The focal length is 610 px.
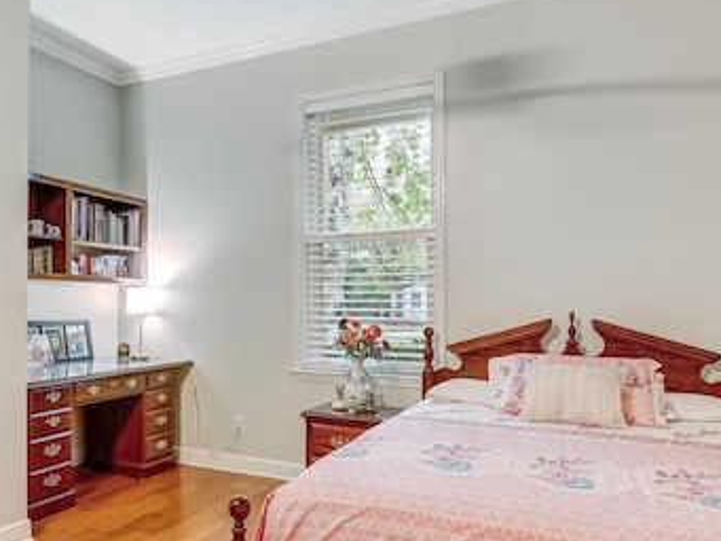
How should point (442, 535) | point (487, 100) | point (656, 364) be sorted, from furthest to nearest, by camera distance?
1. point (487, 100)
2. point (656, 364)
3. point (442, 535)

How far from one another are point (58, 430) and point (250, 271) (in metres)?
1.62

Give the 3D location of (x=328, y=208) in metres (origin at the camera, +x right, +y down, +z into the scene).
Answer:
(-0.23, -0.40, 4.13)

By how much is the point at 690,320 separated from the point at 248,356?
262cm

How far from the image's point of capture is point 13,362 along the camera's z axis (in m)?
2.81

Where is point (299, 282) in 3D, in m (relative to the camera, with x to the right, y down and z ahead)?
(-0.42, 0.09, 4.09)

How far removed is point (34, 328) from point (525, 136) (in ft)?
10.5

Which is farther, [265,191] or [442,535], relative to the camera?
[265,191]

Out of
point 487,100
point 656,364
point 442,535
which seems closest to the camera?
point 442,535

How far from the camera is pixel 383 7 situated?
12.7 ft

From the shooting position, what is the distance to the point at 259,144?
13.9 ft

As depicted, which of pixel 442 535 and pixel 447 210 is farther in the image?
pixel 447 210

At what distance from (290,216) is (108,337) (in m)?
1.70

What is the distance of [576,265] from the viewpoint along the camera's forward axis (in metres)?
3.48

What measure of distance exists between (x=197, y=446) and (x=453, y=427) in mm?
2451

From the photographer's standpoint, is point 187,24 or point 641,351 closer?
point 641,351

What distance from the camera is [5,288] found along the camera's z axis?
278 centimetres

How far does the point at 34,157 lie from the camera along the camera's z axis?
3.94 m

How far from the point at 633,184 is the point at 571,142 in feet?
1.27

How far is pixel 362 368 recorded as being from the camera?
3.59 metres

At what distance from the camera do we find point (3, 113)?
282cm

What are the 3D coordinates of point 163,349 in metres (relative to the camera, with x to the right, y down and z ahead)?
(-1.48, 0.60, 4.43)

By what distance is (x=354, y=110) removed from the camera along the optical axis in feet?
13.4
